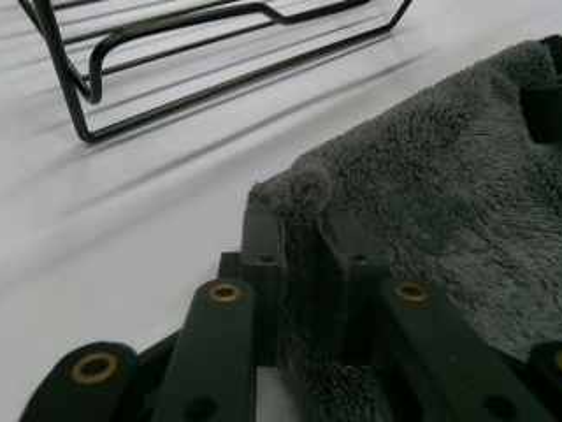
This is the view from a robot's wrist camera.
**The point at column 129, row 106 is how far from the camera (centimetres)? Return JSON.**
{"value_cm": 16.2}

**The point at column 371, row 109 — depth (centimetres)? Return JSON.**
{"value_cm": 20.3}

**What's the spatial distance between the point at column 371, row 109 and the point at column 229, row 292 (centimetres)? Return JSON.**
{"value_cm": 15.9}

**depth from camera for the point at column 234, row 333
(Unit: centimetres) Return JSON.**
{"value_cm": 6.0}

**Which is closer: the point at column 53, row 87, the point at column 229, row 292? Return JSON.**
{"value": "point at column 229, row 292"}

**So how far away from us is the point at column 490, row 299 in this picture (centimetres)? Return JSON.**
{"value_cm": 13.7}

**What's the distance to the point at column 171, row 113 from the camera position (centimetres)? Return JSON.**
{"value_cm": 16.6}

